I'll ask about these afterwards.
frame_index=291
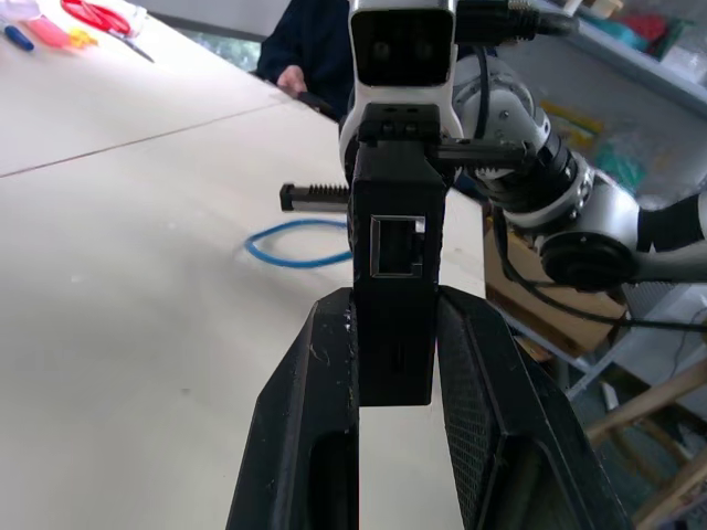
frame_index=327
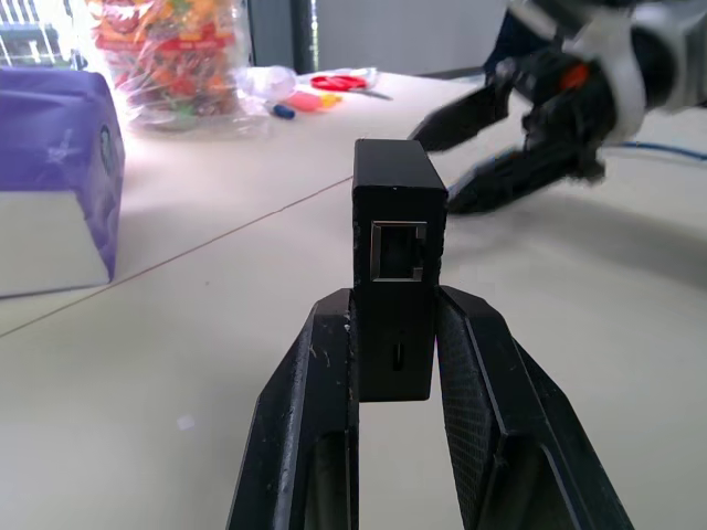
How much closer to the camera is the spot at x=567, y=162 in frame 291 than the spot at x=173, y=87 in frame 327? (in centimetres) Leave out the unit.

13.4

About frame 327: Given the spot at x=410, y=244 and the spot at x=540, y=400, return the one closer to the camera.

spot at x=540, y=400

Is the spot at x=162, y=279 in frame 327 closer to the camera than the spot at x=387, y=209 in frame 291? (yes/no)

No.

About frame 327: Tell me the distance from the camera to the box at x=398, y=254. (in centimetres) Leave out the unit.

9.2

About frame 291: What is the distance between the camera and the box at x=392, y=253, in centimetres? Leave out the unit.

9.6

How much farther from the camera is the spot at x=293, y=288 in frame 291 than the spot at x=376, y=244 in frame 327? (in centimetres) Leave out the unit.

23.7

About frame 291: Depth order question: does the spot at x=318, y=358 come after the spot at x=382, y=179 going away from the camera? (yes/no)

No.

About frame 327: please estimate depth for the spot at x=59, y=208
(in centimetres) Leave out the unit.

18.8

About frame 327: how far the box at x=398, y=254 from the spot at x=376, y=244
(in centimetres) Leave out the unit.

0.5

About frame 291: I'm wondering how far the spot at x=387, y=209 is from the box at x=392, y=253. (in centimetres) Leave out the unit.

1.0

